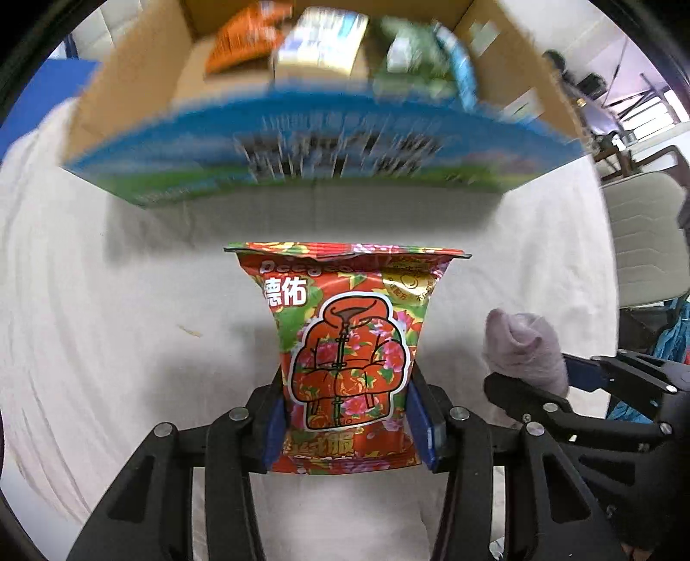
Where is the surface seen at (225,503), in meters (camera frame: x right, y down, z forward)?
(-0.028, 0.048, 0.041)

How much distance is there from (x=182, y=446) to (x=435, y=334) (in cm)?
18.8

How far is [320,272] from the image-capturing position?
0.299 ft

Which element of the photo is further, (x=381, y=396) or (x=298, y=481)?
(x=298, y=481)

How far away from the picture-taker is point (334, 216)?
0.20 m

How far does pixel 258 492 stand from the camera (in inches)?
6.85

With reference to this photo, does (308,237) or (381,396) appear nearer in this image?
(381,396)

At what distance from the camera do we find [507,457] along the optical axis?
61 millimetres

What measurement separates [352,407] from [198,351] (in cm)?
14.2

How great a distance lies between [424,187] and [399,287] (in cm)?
15.0

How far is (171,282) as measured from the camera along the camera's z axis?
6.88 inches

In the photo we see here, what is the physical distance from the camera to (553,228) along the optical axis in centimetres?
22.8

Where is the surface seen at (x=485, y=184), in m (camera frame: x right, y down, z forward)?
(0.122, -0.096, 0.199)

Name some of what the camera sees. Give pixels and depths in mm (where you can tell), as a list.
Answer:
- red flowered wet-wipe packet [345, 345]: 92 mm
- beige chair [643, 242]
- open blue milk carton box [328, 147]

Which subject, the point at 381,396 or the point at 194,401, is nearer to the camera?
the point at 381,396

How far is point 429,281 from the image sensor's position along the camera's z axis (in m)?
0.10

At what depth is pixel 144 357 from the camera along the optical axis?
0.17 meters

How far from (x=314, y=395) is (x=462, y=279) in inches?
6.54
